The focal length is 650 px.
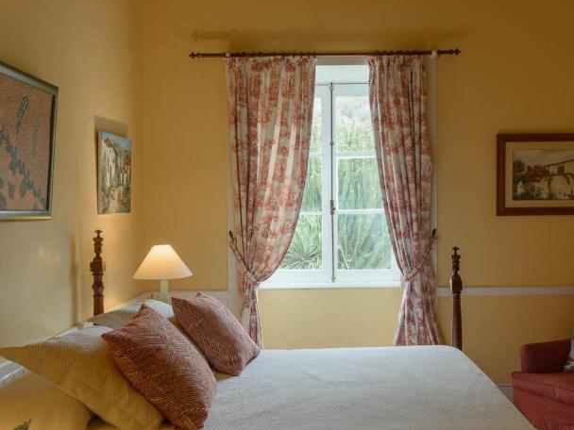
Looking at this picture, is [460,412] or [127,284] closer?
[460,412]

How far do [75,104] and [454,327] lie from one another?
2.95m

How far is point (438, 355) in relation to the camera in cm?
378

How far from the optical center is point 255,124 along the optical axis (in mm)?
5286

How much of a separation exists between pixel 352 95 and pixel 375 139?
1.85 ft

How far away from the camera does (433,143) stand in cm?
532

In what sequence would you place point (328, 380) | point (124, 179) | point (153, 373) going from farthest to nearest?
point (124, 179) → point (328, 380) → point (153, 373)

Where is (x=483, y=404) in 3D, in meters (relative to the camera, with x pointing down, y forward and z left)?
(0.85, 2.85, -0.88)

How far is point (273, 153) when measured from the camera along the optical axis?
5292mm

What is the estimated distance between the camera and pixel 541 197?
5.33 meters

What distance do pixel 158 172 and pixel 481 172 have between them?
8.79ft

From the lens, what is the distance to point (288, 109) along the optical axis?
5273mm

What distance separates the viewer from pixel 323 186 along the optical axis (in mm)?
5580

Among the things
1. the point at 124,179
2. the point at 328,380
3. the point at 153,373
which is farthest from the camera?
the point at 124,179

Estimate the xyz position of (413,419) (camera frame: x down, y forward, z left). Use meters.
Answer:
(0.85, 2.67, -0.53)

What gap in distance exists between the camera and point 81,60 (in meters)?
4.03

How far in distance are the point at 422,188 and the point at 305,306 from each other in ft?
4.54

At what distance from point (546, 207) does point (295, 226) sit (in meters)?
2.09

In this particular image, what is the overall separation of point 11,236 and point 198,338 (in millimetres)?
1052

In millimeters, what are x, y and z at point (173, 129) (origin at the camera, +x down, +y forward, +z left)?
(-702, 5422, 937)

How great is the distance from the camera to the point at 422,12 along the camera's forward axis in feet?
17.6

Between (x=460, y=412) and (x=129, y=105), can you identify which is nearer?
(x=460, y=412)
